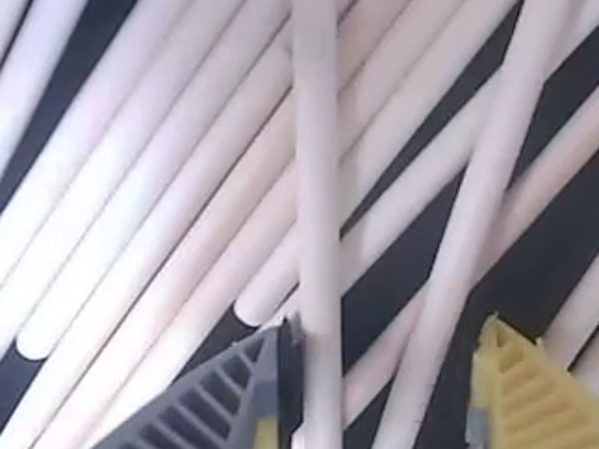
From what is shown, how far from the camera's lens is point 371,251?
0.424 feet

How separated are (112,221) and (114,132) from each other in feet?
0.05

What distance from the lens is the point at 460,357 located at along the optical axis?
131 mm

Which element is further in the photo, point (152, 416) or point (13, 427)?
point (13, 427)

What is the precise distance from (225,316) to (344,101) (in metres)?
0.04

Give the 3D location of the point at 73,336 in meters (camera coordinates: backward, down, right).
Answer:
(-0.140, 0.018, -0.036)

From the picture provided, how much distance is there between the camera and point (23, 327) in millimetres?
141

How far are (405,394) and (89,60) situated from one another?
0.229ft

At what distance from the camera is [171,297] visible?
0.14m

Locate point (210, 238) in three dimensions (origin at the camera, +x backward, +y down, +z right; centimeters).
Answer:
(-13.2, 0.2, -1.4)

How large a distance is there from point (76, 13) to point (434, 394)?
79 mm

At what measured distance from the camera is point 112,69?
0.418 feet

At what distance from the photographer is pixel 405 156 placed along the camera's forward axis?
0.411ft

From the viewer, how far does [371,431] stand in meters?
0.14

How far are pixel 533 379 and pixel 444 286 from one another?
22 mm

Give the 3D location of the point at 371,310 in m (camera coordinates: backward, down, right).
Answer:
(-0.132, 0.014, 0.011)

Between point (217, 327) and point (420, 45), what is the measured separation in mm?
54

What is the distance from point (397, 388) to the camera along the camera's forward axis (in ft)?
0.43

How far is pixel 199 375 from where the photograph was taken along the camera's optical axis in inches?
4.56
